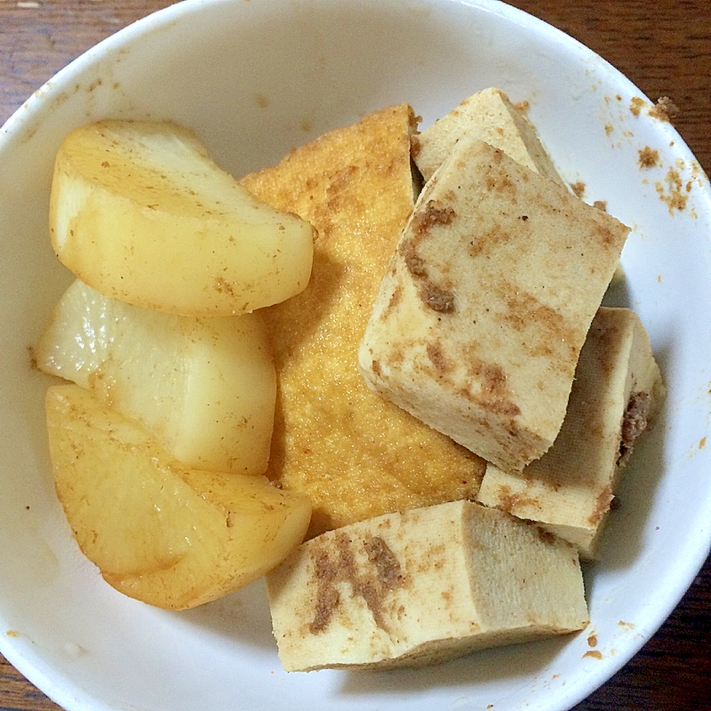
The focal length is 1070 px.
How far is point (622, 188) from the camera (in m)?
0.20
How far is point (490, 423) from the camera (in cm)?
17.1
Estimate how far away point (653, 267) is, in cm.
19.7
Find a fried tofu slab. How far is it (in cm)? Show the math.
Position in the image: (331, 331)
Endpoints: (338, 129), (359, 520)
Apparent size = sqrt((359 - 338)**2 + (520 - 129)**2) = 392 px
Real size ~ 7.2 cm
Distance = focal length * real size / apparent size = 1070 * 7.2 / 392 = 19.7 cm
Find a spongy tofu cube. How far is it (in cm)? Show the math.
Position in the image: (489, 305)
Endpoints: (462, 443), (518, 163)
Apparent size = sqrt((518 - 462)**2 + (443 - 163)**2) = 286 px
Real size ~ 4.7 cm
Distance = focal length * real size / apparent size = 1070 * 4.7 / 286 = 17.6 cm
